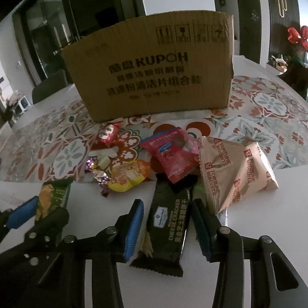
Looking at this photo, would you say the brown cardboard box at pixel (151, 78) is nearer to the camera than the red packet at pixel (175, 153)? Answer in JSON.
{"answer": false}
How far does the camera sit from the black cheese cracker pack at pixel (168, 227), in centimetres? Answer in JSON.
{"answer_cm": 10.4}
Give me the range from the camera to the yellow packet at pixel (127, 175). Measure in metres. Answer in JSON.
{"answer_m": 0.139}
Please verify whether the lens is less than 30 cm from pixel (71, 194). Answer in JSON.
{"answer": true}
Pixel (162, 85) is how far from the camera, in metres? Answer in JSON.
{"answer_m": 0.185}
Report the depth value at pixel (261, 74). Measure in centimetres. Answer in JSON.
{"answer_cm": 29.4}
